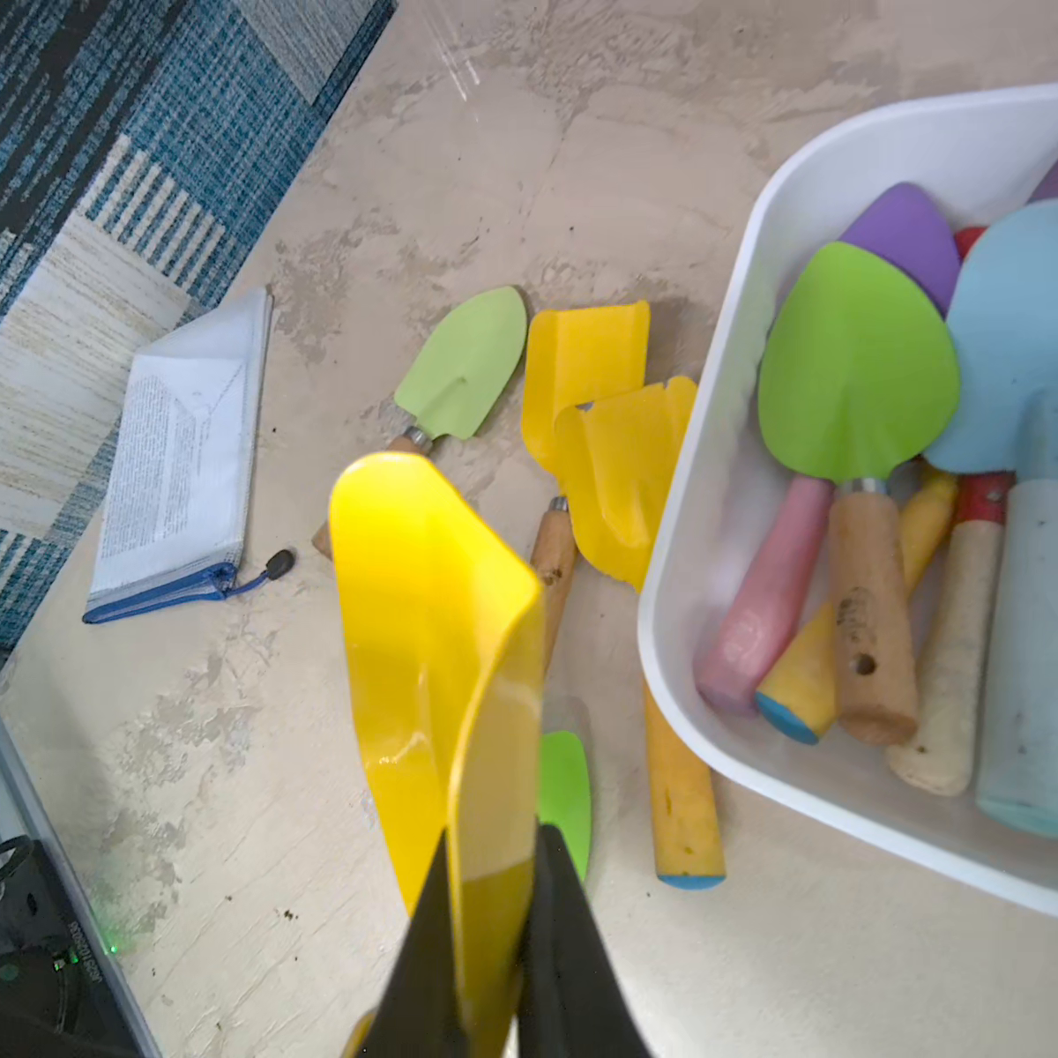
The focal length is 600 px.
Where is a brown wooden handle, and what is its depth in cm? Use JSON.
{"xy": [870, 592], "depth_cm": 19.4}
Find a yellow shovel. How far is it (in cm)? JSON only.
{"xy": [617, 438], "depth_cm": 29.0}
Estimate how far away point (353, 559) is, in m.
0.12
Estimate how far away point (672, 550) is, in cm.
21.8
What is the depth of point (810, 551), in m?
0.24
